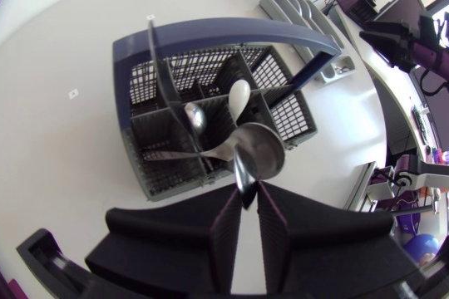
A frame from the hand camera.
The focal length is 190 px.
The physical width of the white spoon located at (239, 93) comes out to 0.8 in.
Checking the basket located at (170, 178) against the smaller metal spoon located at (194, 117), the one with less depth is the smaller metal spoon.
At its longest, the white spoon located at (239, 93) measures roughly 1.5 in.
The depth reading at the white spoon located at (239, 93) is 7.6 in.
